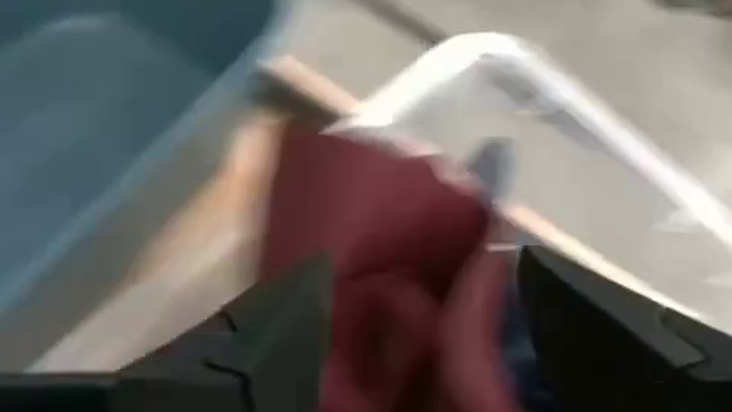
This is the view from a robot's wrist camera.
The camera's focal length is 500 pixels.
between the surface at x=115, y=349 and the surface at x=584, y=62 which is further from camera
the surface at x=584, y=62

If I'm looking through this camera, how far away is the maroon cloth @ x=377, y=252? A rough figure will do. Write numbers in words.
one hundred forty-eight millimetres

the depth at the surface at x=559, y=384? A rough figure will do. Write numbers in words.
eighty-nine millimetres

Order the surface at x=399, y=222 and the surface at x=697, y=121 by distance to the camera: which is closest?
the surface at x=399, y=222

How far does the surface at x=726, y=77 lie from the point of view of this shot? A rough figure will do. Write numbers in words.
two thousand seventy-four millimetres

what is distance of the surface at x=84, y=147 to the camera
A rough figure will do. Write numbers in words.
three hundred eighteen millimetres

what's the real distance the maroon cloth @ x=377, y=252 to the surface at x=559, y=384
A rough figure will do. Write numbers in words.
sixty-nine millimetres

